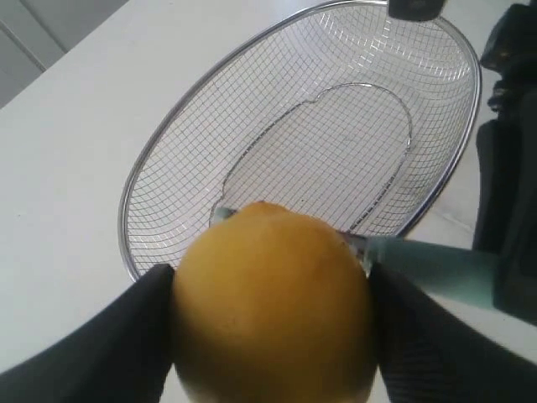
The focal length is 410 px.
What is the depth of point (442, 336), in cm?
7.9
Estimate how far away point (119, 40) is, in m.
0.52
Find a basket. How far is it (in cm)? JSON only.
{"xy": [167, 159], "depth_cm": 34.6}
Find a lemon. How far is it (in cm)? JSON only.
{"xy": [273, 302], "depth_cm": 8.9}
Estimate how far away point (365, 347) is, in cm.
9.8
